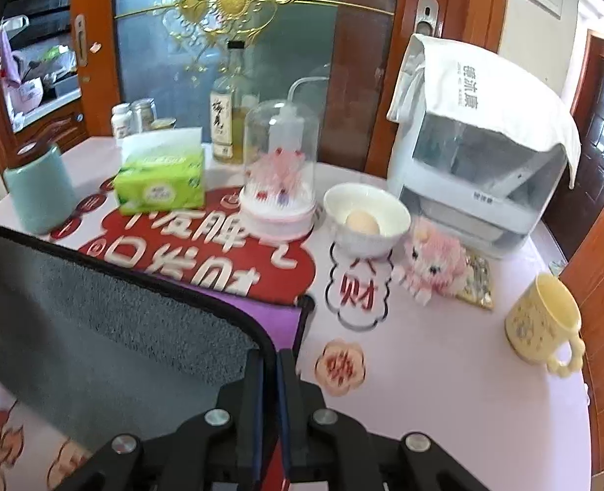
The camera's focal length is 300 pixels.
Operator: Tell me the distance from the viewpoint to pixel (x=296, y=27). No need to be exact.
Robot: 18 in
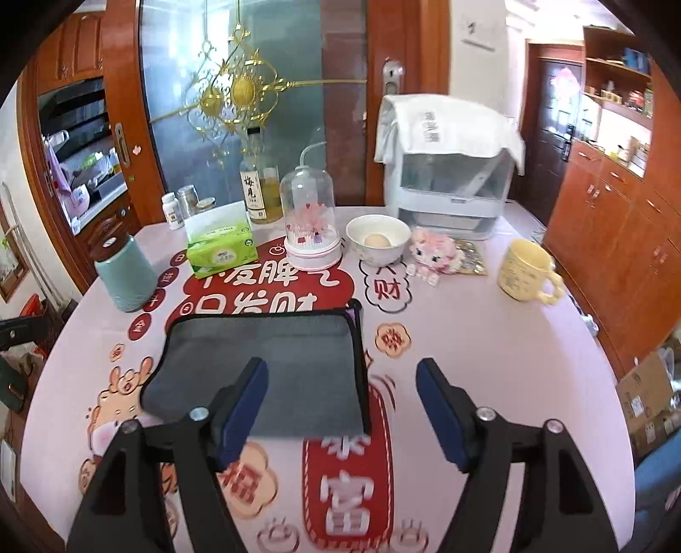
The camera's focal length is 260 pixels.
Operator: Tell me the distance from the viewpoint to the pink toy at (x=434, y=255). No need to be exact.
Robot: 16 in
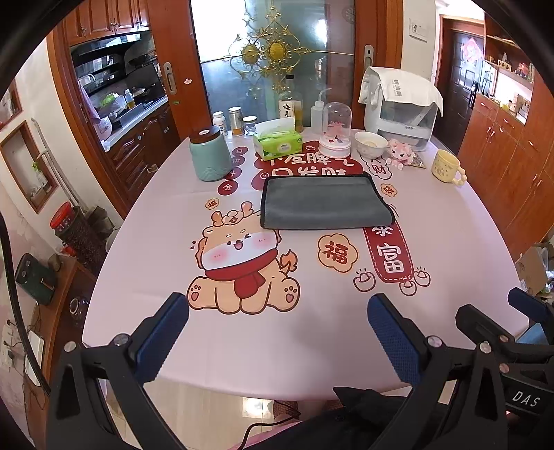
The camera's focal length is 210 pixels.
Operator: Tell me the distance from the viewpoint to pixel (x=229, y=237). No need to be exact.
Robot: 18 in
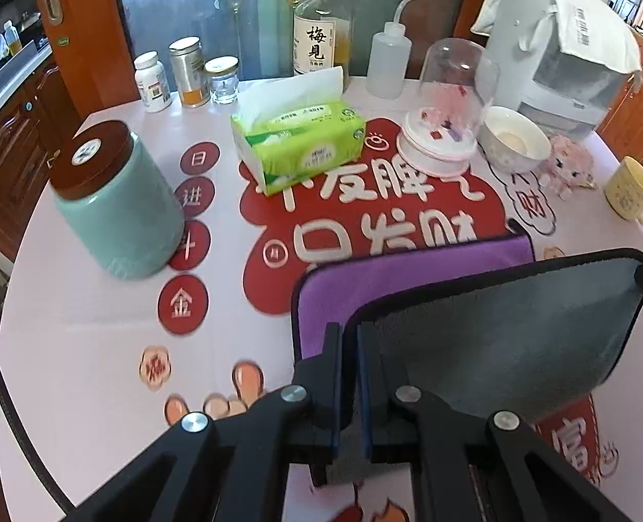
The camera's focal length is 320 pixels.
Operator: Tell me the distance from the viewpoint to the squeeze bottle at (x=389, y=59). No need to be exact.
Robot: 16 in
